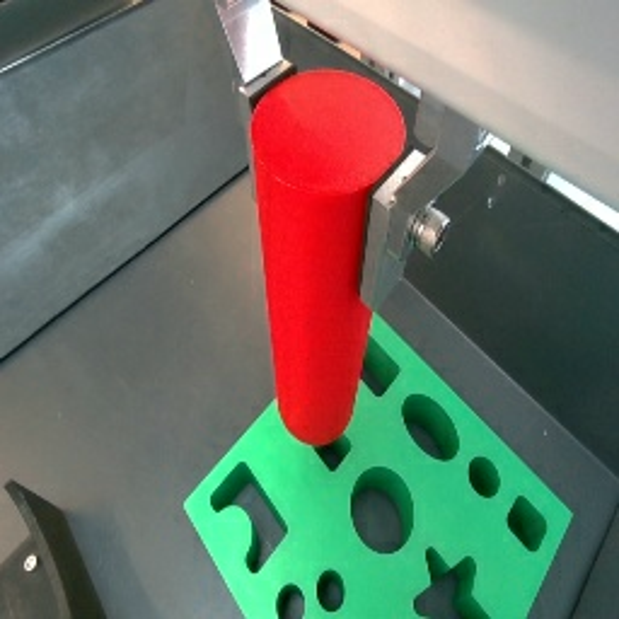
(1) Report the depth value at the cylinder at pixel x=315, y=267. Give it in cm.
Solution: 13.2cm
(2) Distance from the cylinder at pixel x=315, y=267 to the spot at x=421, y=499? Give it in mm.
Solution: 248mm
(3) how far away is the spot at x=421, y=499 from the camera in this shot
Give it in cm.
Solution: 31.8cm
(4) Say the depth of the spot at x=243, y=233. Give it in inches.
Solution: 20.4in
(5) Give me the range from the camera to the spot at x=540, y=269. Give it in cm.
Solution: 33.1cm
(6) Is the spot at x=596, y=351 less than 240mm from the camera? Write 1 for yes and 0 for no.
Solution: 0
